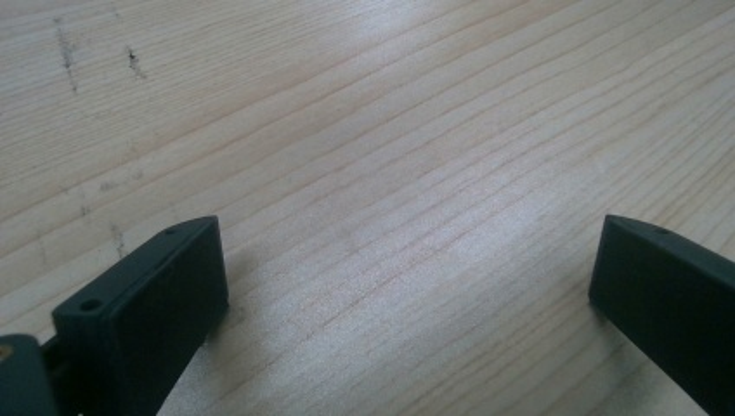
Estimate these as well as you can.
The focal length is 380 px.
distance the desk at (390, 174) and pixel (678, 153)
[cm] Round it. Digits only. 10
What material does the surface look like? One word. Wood
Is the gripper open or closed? It is open
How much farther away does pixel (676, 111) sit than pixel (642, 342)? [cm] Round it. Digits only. 6
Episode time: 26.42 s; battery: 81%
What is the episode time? 26.42 s
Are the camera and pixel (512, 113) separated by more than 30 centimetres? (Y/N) N
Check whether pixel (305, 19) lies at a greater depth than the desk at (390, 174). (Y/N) Y
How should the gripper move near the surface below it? Lower it slowly and gently so the fingers don't scratch the surface.
